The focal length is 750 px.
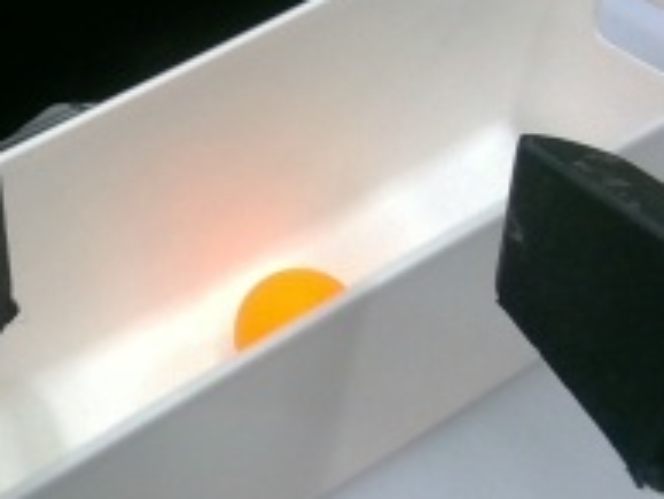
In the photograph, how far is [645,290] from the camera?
85mm

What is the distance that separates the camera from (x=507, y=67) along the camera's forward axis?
286 mm

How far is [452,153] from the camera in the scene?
0.981 ft

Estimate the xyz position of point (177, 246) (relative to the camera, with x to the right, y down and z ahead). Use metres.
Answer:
(-0.053, -0.001, 0.249)

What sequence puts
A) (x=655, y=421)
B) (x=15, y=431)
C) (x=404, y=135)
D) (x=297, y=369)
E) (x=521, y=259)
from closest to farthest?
1. (x=655, y=421)
2. (x=521, y=259)
3. (x=297, y=369)
4. (x=15, y=431)
5. (x=404, y=135)

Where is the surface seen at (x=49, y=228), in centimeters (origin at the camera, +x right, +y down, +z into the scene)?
(-8.5, -0.6, 21.6)

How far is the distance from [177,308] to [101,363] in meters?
0.03

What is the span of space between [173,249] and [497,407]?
11.3cm

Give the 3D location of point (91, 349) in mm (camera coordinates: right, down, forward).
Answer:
(-85, 35, 256)

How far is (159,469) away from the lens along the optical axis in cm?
15.8

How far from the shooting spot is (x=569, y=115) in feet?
0.94

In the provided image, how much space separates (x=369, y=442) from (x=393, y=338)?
47 mm

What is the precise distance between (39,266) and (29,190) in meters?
0.03

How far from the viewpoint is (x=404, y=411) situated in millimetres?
210

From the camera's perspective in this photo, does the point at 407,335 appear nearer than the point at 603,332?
No

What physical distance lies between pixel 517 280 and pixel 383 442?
0.12 meters

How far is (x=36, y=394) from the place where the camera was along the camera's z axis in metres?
0.25

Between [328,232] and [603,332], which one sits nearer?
[603,332]

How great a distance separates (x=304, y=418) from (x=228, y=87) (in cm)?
10.1

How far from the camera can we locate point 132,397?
0.843 feet

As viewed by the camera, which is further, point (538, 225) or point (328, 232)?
point (328, 232)

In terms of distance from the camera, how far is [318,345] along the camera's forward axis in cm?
16.0

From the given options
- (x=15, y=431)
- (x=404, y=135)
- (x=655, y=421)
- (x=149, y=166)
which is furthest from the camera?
(x=404, y=135)
